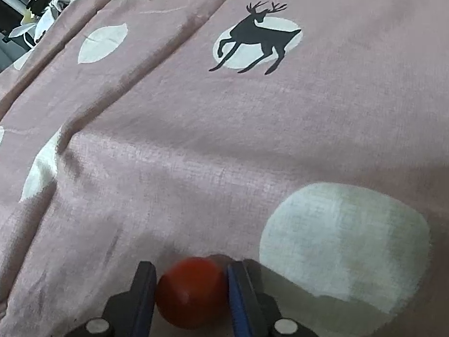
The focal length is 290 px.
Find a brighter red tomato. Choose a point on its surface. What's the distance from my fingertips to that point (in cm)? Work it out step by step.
Where the fingertips would meet: pixel (197, 278), depth ≈ 12.9 cm
Brighter red tomato: pixel (191, 294), depth ≈ 10.8 cm
Forward = object depth - fingertip depth = 10.8 - 12.9 = -2.1 cm
Right of the fingertips ≈ -0.2 cm
Down from the fingertips ≈ 0.0 cm
Straight-line distance = √(forward² + right² + down²) = √((-2.1)² + (-0.2)² + 0.0²) = 2.1 cm
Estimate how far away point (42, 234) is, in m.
0.165
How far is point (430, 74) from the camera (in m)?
0.125
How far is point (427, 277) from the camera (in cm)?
7.9
